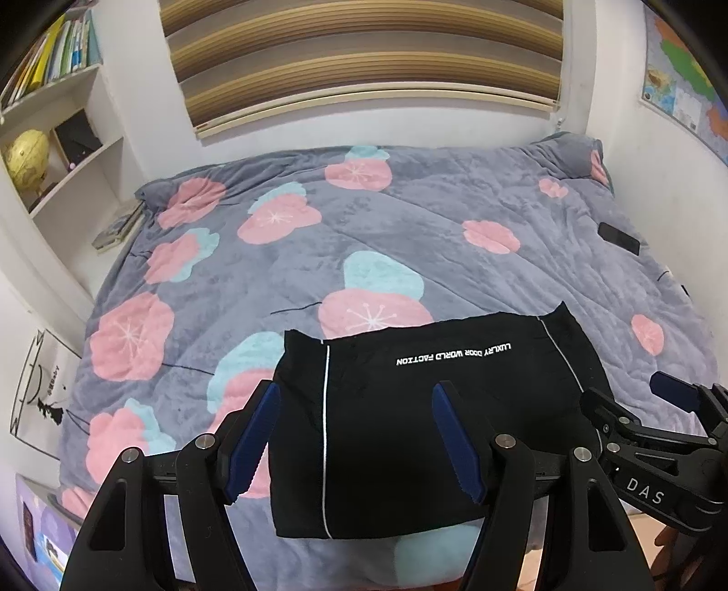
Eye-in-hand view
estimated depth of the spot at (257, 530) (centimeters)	29
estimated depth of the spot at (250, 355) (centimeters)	48
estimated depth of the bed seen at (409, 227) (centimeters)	66
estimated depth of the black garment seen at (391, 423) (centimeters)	33
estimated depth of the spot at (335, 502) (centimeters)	28
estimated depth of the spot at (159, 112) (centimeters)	61
